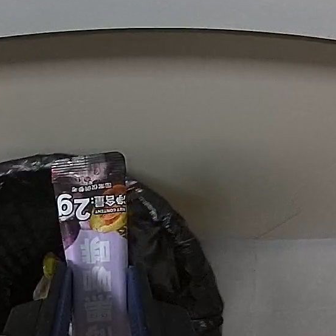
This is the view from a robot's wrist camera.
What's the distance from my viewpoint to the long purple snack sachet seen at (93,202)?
13.1 cm.

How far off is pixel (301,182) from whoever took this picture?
About 41.0 cm.

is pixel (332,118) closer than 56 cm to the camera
Yes.

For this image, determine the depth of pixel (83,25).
It's about 14.6 cm away.

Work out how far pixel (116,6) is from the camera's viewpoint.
About 13.6 cm from the camera.

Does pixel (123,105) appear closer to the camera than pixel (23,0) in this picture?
No.

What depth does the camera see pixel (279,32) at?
Around 14.9 cm.

